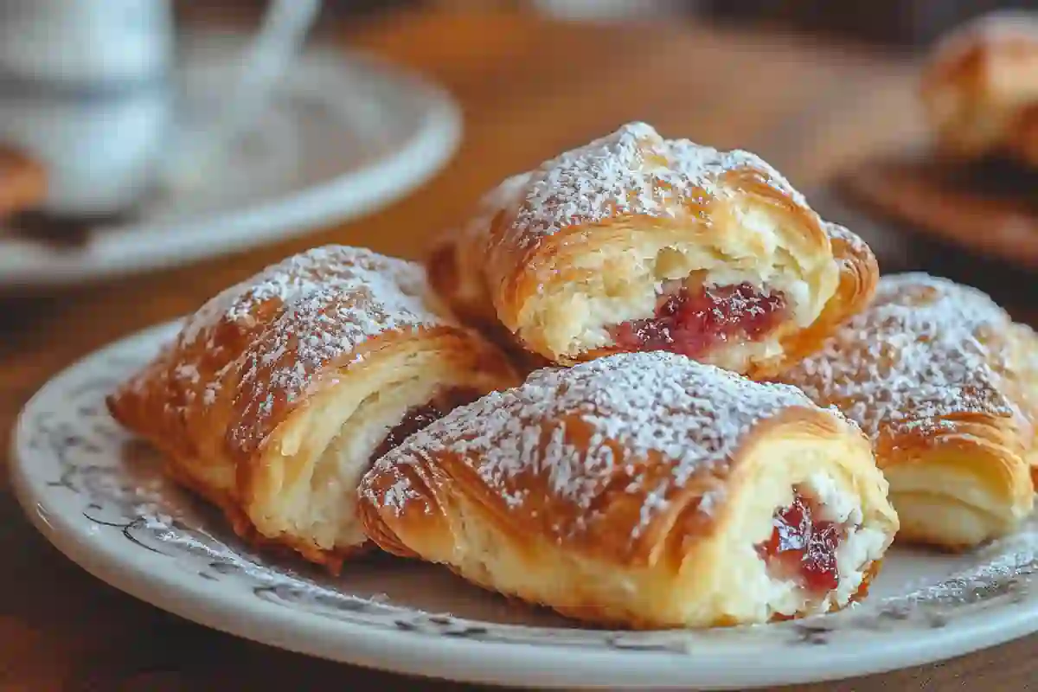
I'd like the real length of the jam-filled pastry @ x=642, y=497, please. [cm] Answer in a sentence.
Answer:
I make the jam-filled pastry @ x=642, y=497 about 9.2 cm.
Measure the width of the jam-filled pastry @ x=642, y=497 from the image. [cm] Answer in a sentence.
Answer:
I'd put it at 4.7 cm.
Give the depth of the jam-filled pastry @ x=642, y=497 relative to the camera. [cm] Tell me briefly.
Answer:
34.8 cm, roughly.
